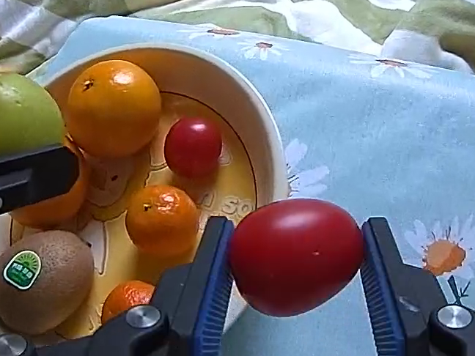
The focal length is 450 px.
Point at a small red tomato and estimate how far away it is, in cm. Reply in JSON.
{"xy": [294, 254], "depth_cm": 10.3}
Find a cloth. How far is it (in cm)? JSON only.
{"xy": [437, 151], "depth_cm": 24.2}
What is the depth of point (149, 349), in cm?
7.1
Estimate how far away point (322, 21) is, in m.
0.511
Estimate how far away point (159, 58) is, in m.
0.266
